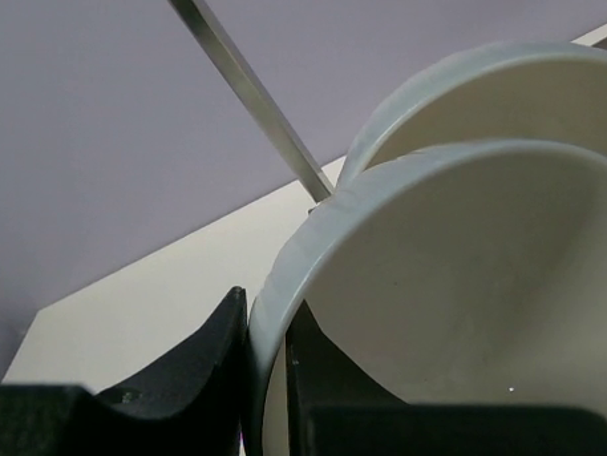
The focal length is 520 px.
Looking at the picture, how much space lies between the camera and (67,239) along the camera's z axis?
523 mm

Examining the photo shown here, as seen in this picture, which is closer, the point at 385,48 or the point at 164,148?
the point at 385,48

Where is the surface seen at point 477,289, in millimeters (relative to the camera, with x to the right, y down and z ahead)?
(59, 21, 178)

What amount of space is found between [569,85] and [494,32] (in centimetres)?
24.2

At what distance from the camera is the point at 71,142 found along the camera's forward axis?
1.468 ft

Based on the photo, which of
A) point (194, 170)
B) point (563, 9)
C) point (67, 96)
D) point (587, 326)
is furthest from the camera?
point (194, 170)

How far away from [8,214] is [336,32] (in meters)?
0.363

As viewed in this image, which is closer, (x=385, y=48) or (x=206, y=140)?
(x=385, y=48)

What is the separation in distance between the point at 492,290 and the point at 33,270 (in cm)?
52.0

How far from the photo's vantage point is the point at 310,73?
40.3 cm

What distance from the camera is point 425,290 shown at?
0.583 ft

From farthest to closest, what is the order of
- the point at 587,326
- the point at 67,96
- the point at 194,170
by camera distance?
1. the point at 194,170
2. the point at 67,96
3. the point at 587,326

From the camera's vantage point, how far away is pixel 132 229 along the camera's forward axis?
51.1 centimetres

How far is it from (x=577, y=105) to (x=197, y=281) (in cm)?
34.2

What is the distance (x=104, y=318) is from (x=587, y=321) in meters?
0.440

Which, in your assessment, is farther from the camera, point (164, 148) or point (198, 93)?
point (164, 148)

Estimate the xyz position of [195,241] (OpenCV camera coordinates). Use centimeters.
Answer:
(-10.3, 1.3, 49.7)

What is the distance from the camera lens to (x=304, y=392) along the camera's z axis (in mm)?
78

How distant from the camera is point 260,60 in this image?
39.7 cm

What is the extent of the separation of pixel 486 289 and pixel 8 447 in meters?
0.167

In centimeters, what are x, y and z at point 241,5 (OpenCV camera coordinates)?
(-4.5, -15.8, 37.1)

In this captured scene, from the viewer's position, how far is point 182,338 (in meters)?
0.404

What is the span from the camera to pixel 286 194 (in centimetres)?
46.0
